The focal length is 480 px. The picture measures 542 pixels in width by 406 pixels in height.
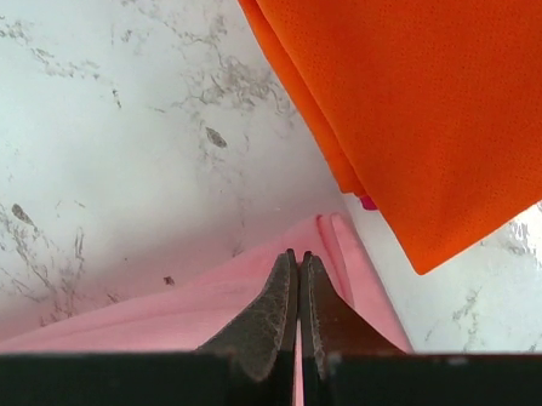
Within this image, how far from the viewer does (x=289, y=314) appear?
0.319ft

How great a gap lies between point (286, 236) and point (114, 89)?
0.111 metres

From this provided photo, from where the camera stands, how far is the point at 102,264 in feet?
0.866

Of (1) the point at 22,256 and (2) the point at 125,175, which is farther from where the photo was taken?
(1) the point at 22,256

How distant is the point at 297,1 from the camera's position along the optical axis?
0.480ft

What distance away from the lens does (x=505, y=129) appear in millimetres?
139

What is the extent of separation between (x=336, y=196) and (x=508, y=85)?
0.309 feet

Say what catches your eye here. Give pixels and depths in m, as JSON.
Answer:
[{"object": "pink cloth", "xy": [164, 315], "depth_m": 0.251}]

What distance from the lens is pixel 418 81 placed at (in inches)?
5.62

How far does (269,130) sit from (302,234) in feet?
0.165

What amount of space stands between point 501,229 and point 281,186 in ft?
0.321

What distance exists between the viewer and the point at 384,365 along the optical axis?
33 mm

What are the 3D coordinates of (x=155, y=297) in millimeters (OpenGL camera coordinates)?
(-60, -50, -254)

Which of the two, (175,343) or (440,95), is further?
(175,343)

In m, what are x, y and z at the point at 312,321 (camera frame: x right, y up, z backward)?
(0.008, -0.023, -0.093)

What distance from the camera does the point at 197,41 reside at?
0.218 metres

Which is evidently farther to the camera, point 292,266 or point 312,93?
point 312,93

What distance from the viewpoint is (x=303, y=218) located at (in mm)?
220
